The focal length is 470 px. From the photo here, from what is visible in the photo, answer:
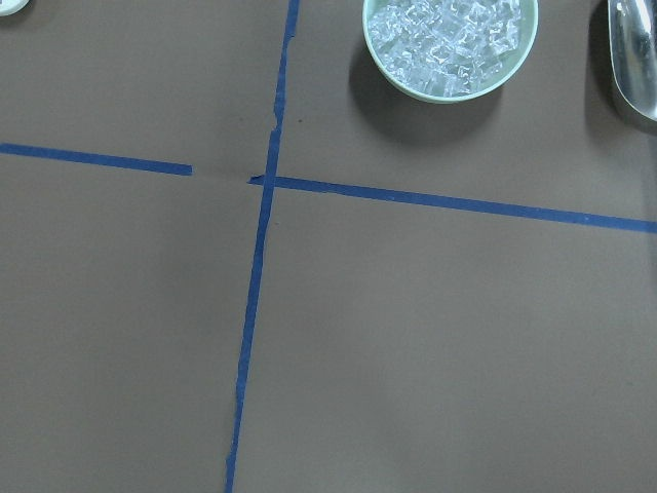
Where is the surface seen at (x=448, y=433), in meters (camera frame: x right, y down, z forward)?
(0.105, 0.167, 0.420)

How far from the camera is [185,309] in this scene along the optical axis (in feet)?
1.421

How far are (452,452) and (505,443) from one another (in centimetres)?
4.7

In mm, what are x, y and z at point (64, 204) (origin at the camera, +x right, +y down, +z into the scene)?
(-246, -37, 439)

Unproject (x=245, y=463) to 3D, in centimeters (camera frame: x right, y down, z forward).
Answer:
(-7.6, 19.8, 42.9)

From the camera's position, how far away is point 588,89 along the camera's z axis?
0.415m

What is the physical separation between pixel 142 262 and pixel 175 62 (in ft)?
0.611

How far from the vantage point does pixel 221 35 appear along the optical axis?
0.433m

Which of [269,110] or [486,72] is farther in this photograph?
[269,110]

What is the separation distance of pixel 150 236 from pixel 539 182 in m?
0.353

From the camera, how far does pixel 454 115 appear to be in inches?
16.62

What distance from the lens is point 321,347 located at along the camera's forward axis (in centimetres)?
42.7

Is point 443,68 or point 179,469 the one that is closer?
point 443,68

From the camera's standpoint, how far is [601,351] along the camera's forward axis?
16.32 inches

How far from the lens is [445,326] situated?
421 millimetres

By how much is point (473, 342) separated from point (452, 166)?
0.157m

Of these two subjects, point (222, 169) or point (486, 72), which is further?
point (222, 169)

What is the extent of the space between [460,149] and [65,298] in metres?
0.385

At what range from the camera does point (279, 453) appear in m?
0.428

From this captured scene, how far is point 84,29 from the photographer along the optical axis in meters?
0.440

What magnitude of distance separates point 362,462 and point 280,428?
7.9 cm
